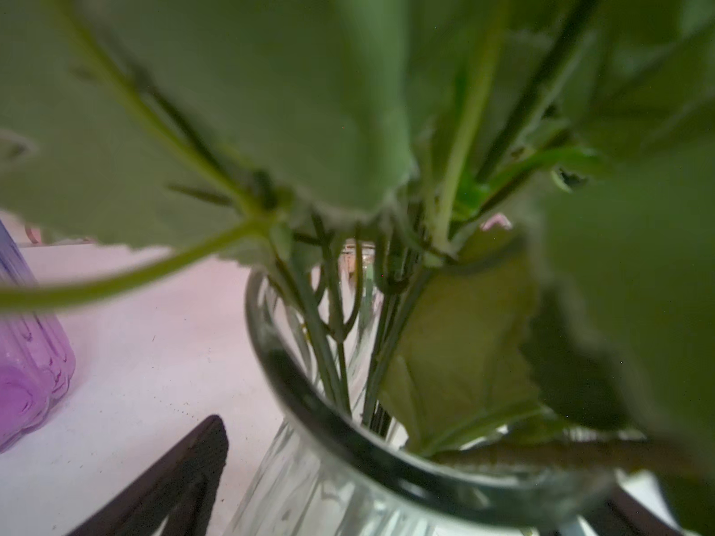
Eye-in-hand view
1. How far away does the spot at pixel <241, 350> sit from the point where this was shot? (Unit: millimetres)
The spot at pixel <241, 350> sits about 326 mm away.
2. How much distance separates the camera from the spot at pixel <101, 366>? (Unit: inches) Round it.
Approximately 11 in.
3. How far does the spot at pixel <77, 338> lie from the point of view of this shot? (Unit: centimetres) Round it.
Close to 29 cm.
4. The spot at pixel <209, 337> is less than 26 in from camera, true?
yes
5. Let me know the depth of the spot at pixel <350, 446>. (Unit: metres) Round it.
Maybe 0.07 m.
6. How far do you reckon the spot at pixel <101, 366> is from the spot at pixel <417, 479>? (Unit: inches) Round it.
Looks like 13 in.
